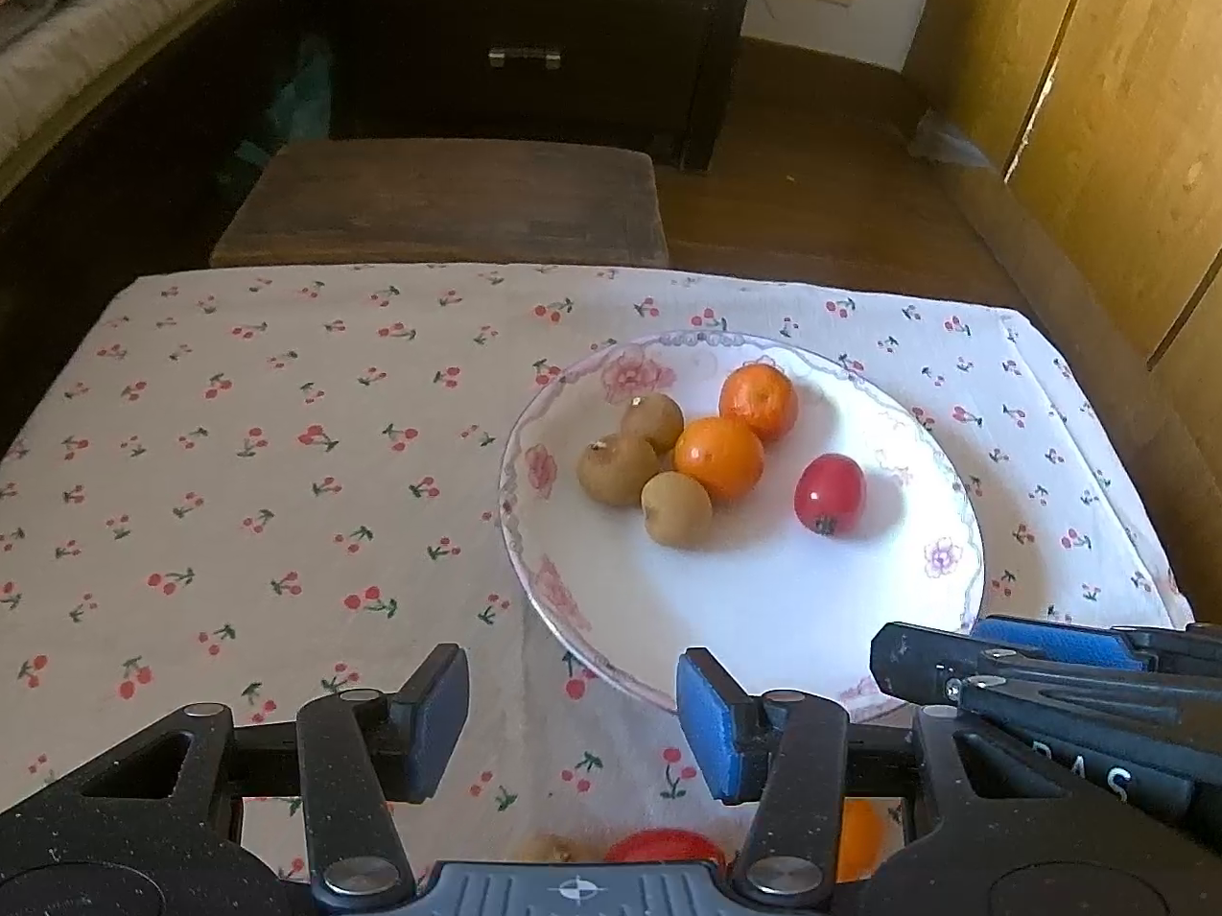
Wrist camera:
The real-world width of the orange located at (720, 453) is close to 35 millimetres.
The distance from the camera to the white floral plate located at (789, 604) is 259 millimetres.
